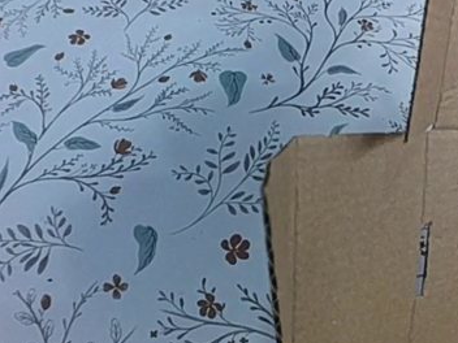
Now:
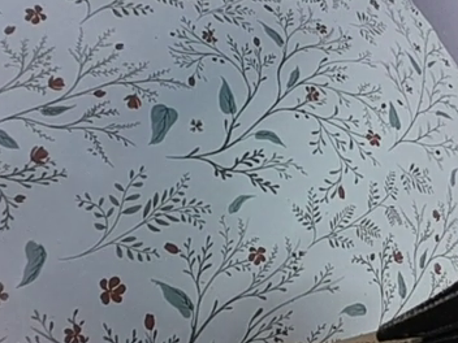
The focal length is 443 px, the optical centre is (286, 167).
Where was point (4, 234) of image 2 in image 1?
[108, 227]
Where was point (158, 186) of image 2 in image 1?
[250, 140]
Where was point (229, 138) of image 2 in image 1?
[303, 80]
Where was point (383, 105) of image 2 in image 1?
hidden
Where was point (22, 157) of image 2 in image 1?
[107, 153]
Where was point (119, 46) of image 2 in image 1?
[167, 37]
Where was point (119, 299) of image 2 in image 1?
[245, 255]
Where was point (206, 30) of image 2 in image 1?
[243, 2]
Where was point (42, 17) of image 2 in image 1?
[86, 37]
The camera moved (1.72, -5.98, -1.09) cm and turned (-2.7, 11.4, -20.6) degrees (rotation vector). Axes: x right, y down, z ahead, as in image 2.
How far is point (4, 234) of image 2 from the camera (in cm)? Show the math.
Match in image 1: (108, 227)
Lens distortion: too large to triangulate
Depth by eye ≈ 21.6 cm
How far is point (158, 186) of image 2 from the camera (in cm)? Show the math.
Match in image 1: (250, 140)
Lens distortion: small
Without the rotation = (250, 140) rotated by (2.7, -11.4, 20.6) degrees = (176, 91)
Shift in y = 91 − 186 = -95 px
Pixels from centre = 91 − 167 = -76 px
Depth = (focal length × move down − pixels from centre × move ahead) / shift = (443 × (-5.98) − (-76) × (-1.09)) / (-95) = (-2649.14 − 82.84) / (-95) = -2731.98 / (-95) = 28.8 cm
